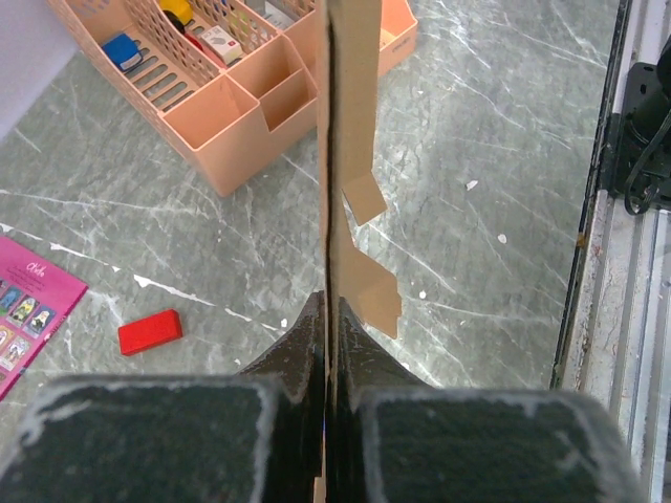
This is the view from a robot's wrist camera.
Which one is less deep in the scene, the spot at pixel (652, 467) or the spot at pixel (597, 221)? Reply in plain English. The closer one is the spot at pixel (652, 467).
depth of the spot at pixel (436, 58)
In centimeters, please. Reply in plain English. It's roughly 53.8 cm from the lens.
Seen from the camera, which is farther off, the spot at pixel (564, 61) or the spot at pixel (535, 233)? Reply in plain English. I think the spot at pixel (564, 61).
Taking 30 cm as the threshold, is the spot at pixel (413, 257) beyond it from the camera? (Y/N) Y
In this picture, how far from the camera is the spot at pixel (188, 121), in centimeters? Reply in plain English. About 44.0 cm.
